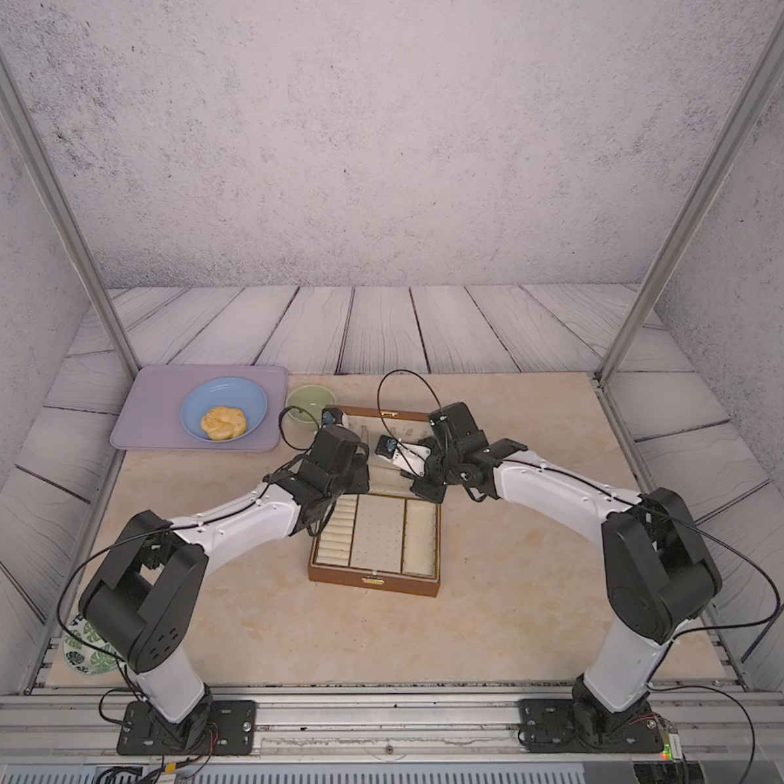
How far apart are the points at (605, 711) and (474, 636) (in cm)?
23.7
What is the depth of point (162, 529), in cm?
49.4
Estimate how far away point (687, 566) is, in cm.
49.5
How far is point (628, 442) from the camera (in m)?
1.157
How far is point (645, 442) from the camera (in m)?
1.117
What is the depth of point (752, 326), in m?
0.825
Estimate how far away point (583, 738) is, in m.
0.710
